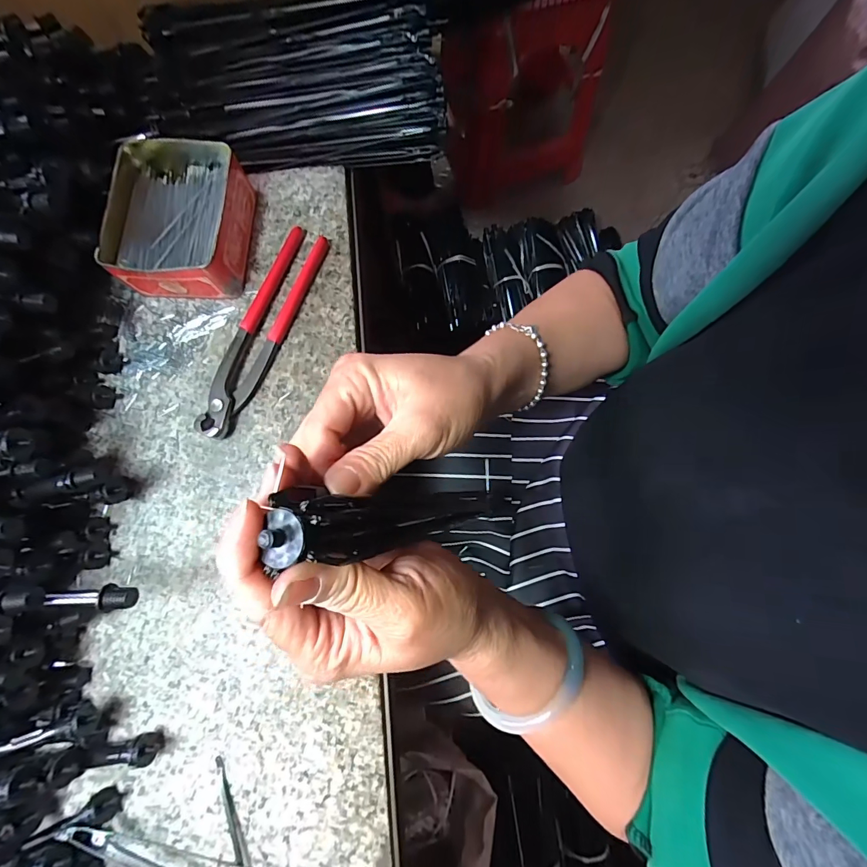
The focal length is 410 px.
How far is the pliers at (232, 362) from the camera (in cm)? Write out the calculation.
Opposite edges: (321, 235), (218, 440)
True size across the line of sight ≈ 19.5 cm
Size in pixels = sqrt((321 - 218)^2 + (440 - 235)^2) = 229 px
Depth = focal length * true size / size in pixels = 410 * 19.5 / 229 = 34.9 cm
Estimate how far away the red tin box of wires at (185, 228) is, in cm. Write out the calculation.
Opposite edges: (102, 218), (255, 218)
True size across the line of sight ≈ 12.9 cm
Size in pixels = 255 - 102 = 153 px
Depth = focal length * true size / size in pixels = 410 * 12.9 / 153 = 34.6 cm
